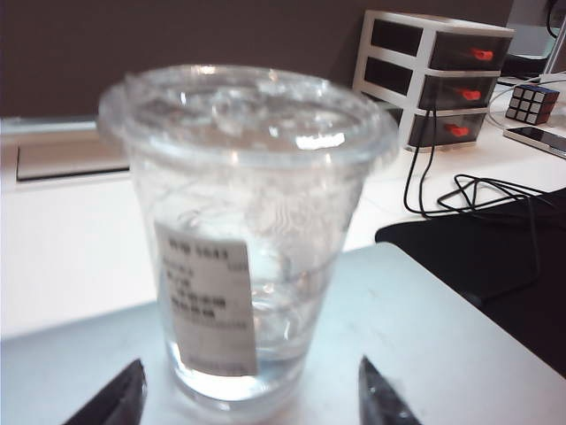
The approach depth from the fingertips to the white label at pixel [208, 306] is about 3.9 cm.
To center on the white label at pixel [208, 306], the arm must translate left.
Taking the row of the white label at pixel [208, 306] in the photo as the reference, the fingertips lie below it.
